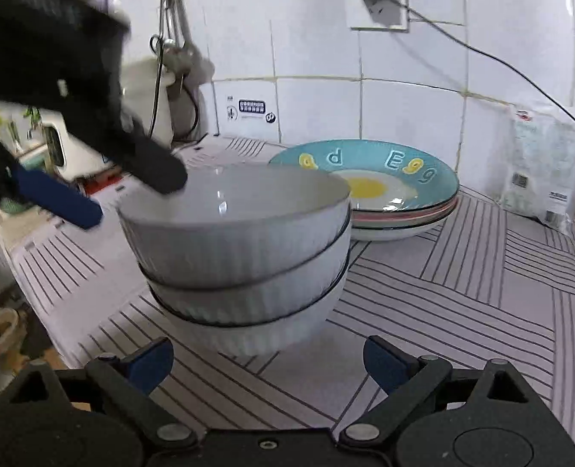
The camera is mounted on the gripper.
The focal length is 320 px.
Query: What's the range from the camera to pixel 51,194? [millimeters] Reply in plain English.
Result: Pixel 51,194 lies at roughly 129 millimeters from the camera.
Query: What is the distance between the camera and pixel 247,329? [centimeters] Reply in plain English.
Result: Pixel 247,329 lies at roughly 13.5 centimeters from the camera.
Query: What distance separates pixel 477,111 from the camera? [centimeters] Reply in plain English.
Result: The depth of pixel 477,111 is 34.2 centimeters.
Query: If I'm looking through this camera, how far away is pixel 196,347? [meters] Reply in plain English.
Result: From where the picture was taken, pixel 196,347 is about 0.192 meters away.
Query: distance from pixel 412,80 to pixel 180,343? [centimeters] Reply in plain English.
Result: The real-world distance between pixel 412,80 and pixel 180,343 is approximately 41.5 centimeters.
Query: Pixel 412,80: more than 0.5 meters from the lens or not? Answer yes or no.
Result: no
